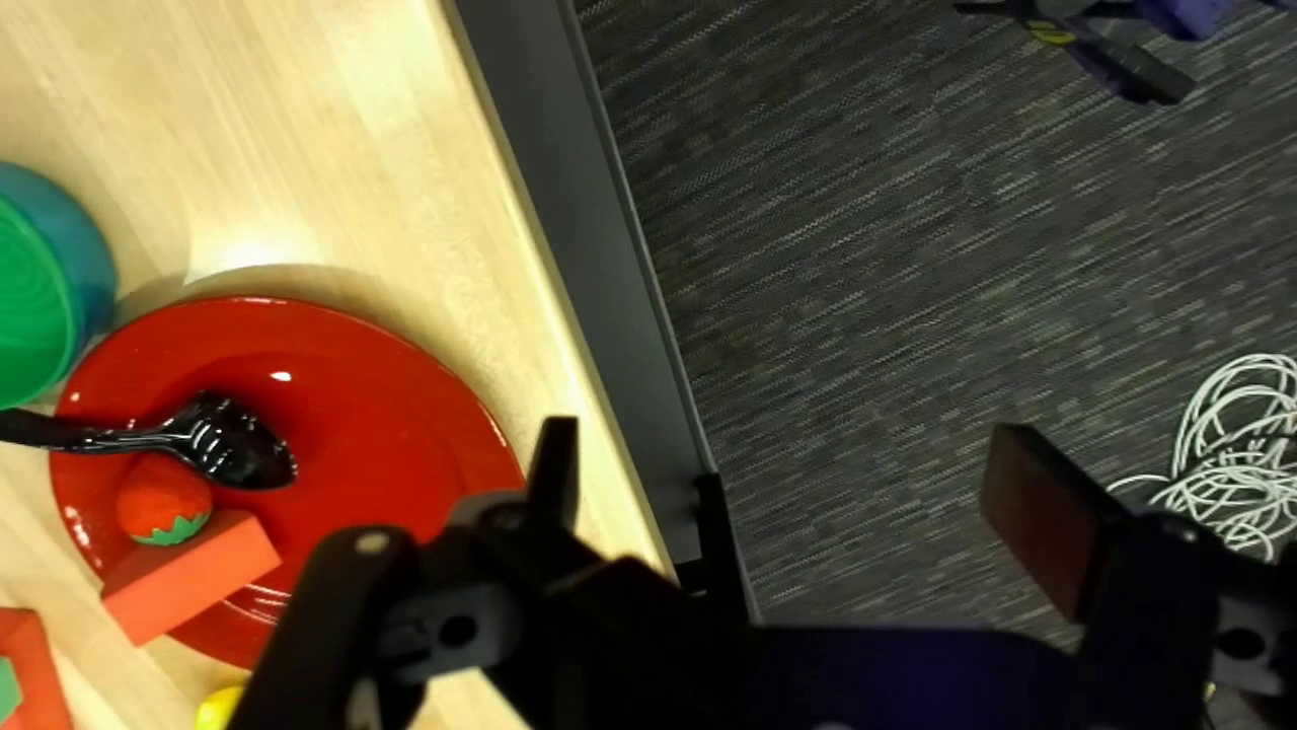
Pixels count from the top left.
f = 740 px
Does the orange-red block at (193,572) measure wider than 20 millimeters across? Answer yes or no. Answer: yes
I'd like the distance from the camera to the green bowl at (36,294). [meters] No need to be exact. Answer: 0.37 meters
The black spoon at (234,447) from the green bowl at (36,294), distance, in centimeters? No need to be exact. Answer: 12 centimeters
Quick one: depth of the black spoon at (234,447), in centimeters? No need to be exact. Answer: 39 centimeters
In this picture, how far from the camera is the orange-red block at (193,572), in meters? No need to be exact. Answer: 0.40 meters
